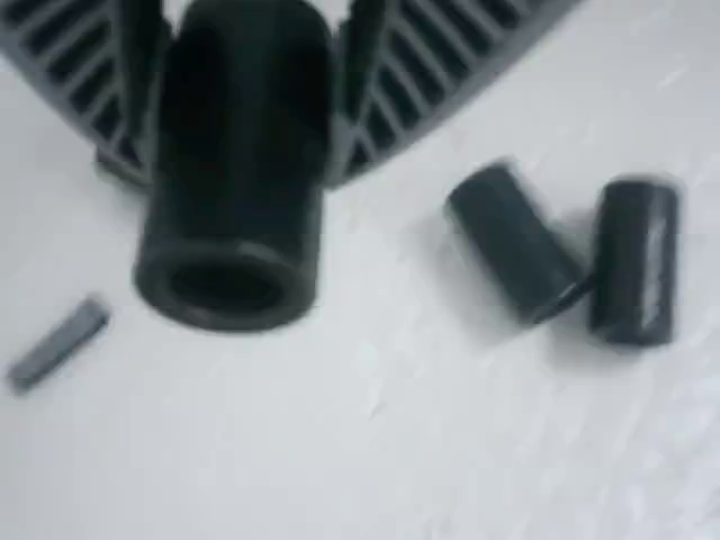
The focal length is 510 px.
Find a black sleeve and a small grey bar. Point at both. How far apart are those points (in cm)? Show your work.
Black sleeve: at (231, 242), depth ≈ 6.2 cm
Small grey bar: at (57, 343), depth ≈ 21.9 cm
Offset in the image plane ≈ 12.3 cm
Depth offset = 21.9 - 6.2 = 15.7 cm
Total distance = √(offset in the image plane² + depth offset²) = √(12.3² + 15.7²) = 19.9 cm
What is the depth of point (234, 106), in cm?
6.8
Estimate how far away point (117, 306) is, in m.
0.223
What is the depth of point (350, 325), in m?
0.237
